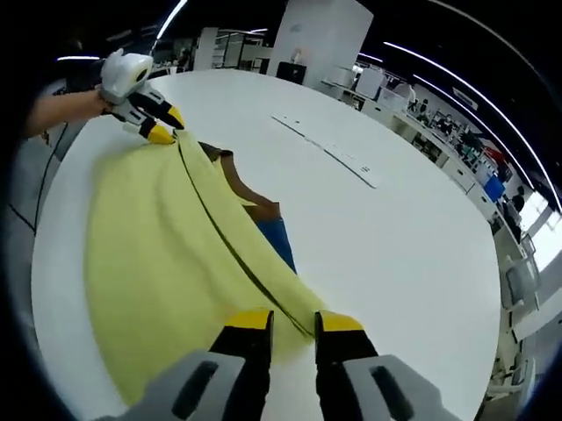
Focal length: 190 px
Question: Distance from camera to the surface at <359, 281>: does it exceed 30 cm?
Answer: no

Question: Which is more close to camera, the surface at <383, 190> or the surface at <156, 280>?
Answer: surface at <156, 280>

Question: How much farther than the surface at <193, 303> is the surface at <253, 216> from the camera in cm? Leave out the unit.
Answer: 6.3

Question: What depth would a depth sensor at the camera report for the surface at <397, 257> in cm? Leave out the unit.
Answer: 19.5

